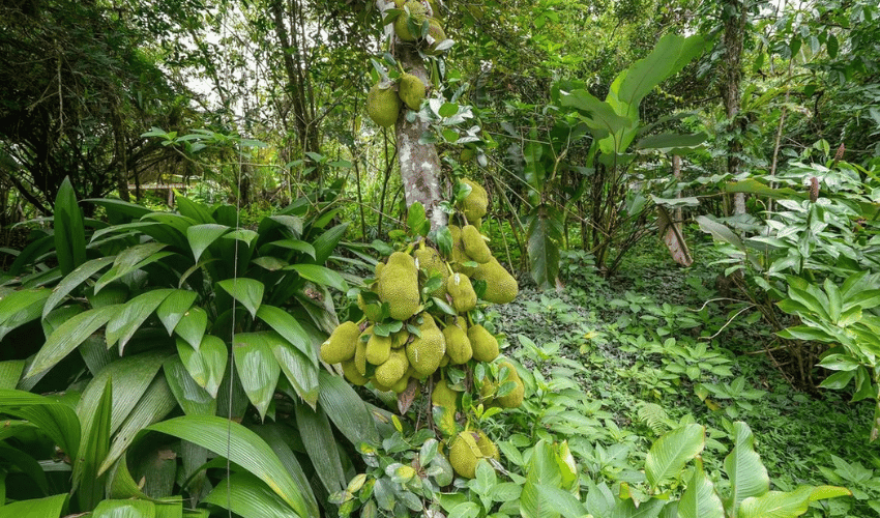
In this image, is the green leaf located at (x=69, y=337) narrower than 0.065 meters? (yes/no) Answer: no
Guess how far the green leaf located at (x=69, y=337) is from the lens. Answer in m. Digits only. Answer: 2.2
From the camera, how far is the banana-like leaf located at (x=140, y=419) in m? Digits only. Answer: 2.1
